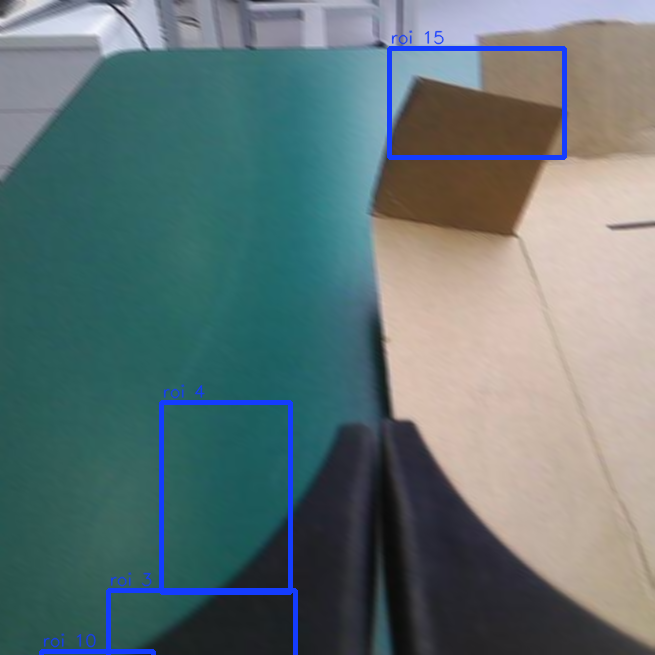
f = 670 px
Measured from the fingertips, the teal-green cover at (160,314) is 30.7 cm away.
